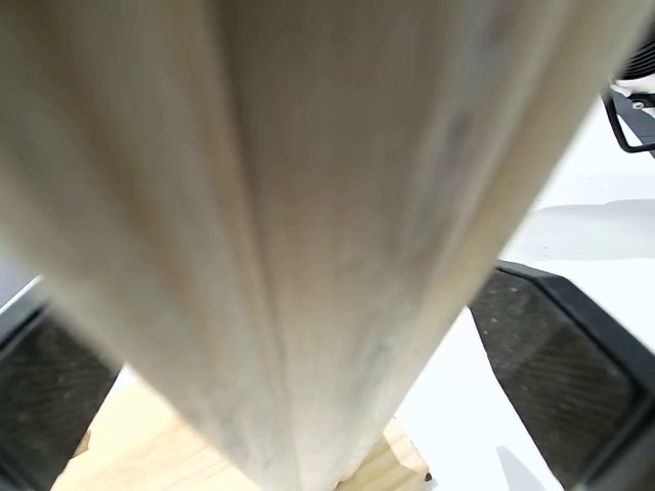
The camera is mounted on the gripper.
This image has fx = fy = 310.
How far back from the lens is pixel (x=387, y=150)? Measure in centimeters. Estimated at 6.4 centimeters.
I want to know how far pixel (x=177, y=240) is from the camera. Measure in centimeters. Somewhere near 6.9 centimeters.
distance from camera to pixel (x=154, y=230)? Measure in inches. Approximately 2.7 inches.
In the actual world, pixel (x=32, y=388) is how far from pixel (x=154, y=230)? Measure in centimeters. They're about 3.6 centimeters apart.
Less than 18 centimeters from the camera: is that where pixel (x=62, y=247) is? Yes.
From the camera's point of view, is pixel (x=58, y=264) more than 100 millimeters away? No.
